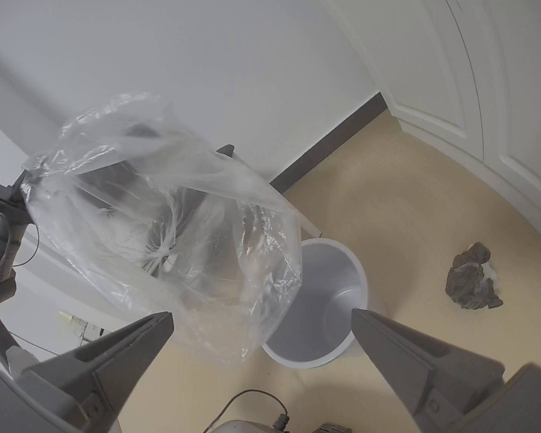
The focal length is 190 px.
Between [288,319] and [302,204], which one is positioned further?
[302,204]

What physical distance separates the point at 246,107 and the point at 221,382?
1101 mm

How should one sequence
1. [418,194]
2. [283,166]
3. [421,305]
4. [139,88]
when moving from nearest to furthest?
1. [421,305]
2. [418,194]
3. [139,88]
4. [283,166]

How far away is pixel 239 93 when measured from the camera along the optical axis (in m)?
0.690

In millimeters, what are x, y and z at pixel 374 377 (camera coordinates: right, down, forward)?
(239, 359, 327)

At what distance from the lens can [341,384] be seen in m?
0.362

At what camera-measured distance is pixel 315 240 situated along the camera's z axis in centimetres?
36.4

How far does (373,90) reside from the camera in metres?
0.727

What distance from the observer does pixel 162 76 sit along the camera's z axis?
59.0 centimetres

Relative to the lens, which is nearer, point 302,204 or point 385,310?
point 385,310

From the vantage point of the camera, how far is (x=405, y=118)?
1.778ft

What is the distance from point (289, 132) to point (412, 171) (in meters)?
0.522

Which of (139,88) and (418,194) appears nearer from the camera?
(418,194)

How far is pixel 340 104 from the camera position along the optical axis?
0.761 m

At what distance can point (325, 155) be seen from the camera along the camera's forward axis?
0.913 m

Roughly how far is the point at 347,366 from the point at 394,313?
0.171 metres

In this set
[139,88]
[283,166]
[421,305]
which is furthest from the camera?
[283,166]

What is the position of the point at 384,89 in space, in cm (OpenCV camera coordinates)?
(37.9, -41.6, 51.6)

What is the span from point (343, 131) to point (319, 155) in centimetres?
15.7

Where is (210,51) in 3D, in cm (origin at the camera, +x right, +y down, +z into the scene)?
(-21.5, -62.1, 56.7)

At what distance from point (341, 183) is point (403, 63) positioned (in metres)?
0.484

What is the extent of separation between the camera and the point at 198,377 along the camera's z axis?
0.665 m

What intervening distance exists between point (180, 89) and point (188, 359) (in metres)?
1.231
